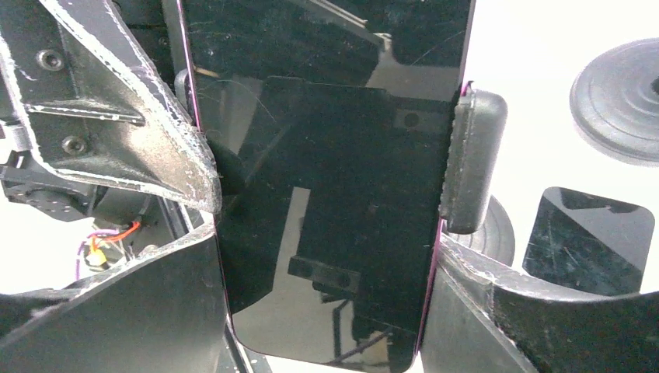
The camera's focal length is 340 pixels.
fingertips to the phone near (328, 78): 8.6 centimetres
